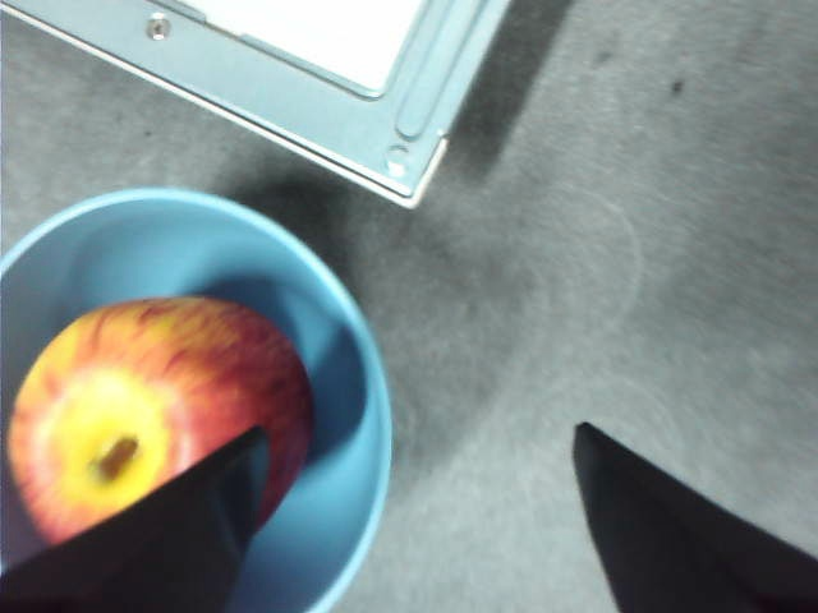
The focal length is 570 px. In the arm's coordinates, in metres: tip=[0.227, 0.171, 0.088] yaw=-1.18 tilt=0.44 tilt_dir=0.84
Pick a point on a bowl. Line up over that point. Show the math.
Bowl: at (134, 243)
Spot straight below the gripper: (461, 400)
Gap right in the picture ≈ -0.091 m
Gap up in the picture ≈ 0.047 m
Picture right, in the arm's axes = (cos(yaw), sin(yaw)) = (cos(-1.18), sin(-1.18)) = (0.381, -0.925)
Picture up, in the arm's axes = (-sin(yaw), cos(yaw)) = (0.925, 0.381)
Move = gap right × picture right + gap up × picture up = -0.091 × (0.381, -0.925) + 0.047 × (0.925, 0.381) = (0.009, 0.102) m
Goal = tip + move = (0.227, 0.171) + (0.009, 0.102) = (0.236, 0.273) m
Distance to move = √(0.009² + 0.102²) = 0.102 m
Lined up before the move (within 0.02 m)? 0.102 ≥ 0.02, so no
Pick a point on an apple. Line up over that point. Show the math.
Apple: at (148, 382)
Spot straight below the gripper: (461, 400)
Gap right in the picture ≈ -0.065 m
Gap up in the picture ≈ 0.011 m
Picture right, in the arm's axes = (cos(yaw), sin(yaw)) = (cos(-1.18), sin(-1.18)) = (0.381, -0.925)
Picture up, in the arm's axes = (-sin(yaw), cos(yaw)) = (0.925, 0.381)
Move = gap right × picture right + gap up × picture up = -0.065 × (0.381, -0.925) + 0.011 × (0.925, 0.381) = (-0.015, 0.064) m
Goal = tip + move = (0.227, 0.171) + (-0.015, 0.064) = (0.212, 0.235) m
Distance to move = √((-0.015)² + 0.064²) = 0.066 m
Lined up before the move (within 0.02 m)? 0.066 ≥ 0.02, so no
